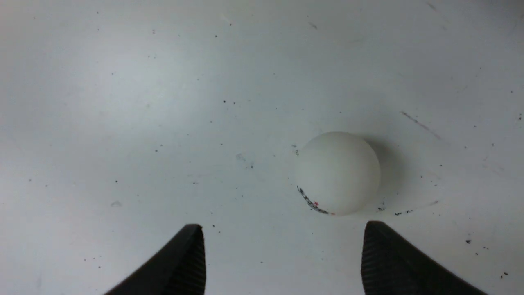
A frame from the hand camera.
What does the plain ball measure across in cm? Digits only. 3.8
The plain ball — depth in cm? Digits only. 16.3
